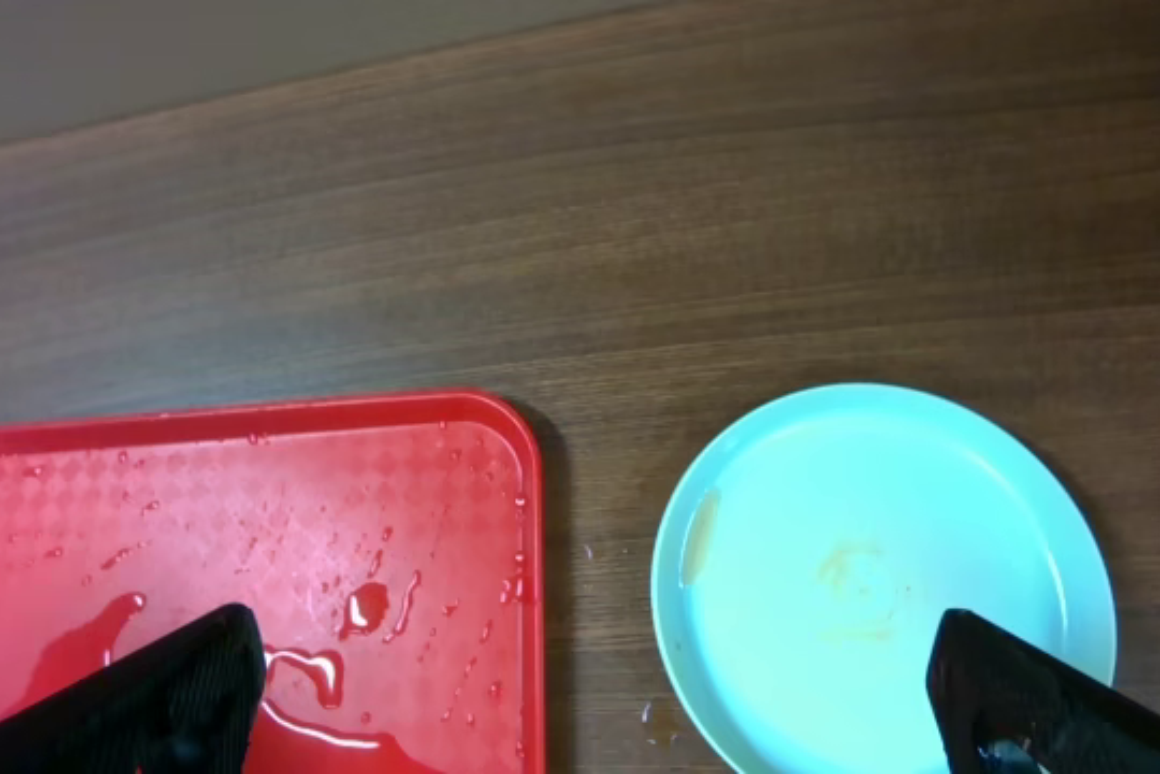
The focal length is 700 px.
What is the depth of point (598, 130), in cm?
42.2
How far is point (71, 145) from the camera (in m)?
0.494
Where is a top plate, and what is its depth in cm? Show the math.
Location: (883, 570)
Edges: (651, 578), (1107, 578)
Span in pixels = 1107 − 651 = 456 px
Physical span ≈ 19.5 cm
Distance from the camera = focal length × physical span ÷ span in pixels = 700 × 19.5 ÷ 456 = 29.9 cm
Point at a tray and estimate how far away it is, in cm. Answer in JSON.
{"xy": [237, 562], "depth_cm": 37.3}
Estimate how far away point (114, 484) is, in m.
0.399
